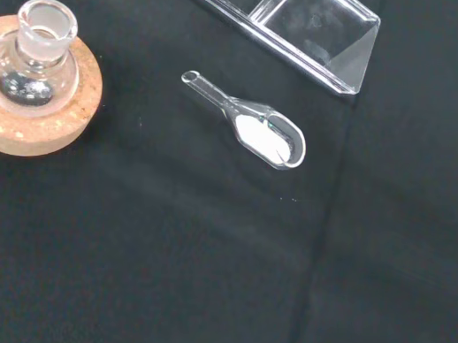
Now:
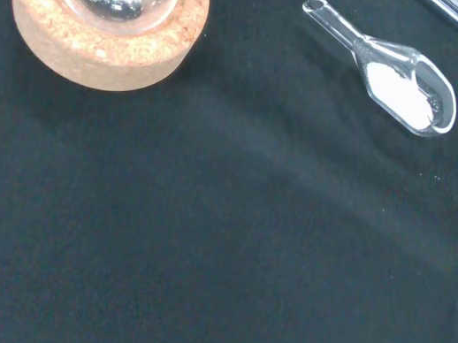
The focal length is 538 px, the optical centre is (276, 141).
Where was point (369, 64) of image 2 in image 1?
[237, 117]
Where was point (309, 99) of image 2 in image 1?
[190, 148]
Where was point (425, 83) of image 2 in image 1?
[281, 130]
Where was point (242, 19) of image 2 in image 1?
[134, 89]
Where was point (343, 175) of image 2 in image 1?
[218, 204]
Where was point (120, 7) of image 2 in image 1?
[33, 96]
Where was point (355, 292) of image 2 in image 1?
[227, 292]
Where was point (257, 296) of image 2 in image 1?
[149, 301]
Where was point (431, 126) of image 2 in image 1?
[284, 163]
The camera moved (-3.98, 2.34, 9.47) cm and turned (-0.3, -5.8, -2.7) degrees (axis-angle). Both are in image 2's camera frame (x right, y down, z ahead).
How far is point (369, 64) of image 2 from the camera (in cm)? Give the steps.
Same point in image 1: (237, 117)
Lens distortion: small
Corrected for the turn = (237, 117) rotated by (0.3, 5.8, 2.7) degrees = (293, 114)
Disparity in x = 293 - 369 = -76 px
Pixels from centre = 293 - 276 = 17 px
Depth = (focal length × move right - pixels from centre × move ahead) / disparity = (538 × (-3.98) - 17 × 9.47) / (-76) = (-2141.24 - 160.99) / (-76) = -2302.23 / (-76) = 30.3 cm
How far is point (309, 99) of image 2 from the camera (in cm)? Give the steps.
Same point in image 1: (190, 148)
Lens distortion: small
Corrected for the turn = (190, 148) rotated by (0.3, 5.8, 2.7) degrees = (245, 142)
Disparity in x = 245 - 309 = -64 px
Pixels from centre = 245 - 276 = -31 px
Depth = (focal length × move right - pixels from centre × move ahead) / disparity = (538 × (-3.98) - (-31) × 9.47) / (-64) = (-2141.24 - (-293.57)) / (-64) = -1847.67 / (-64) = 28.9 cm
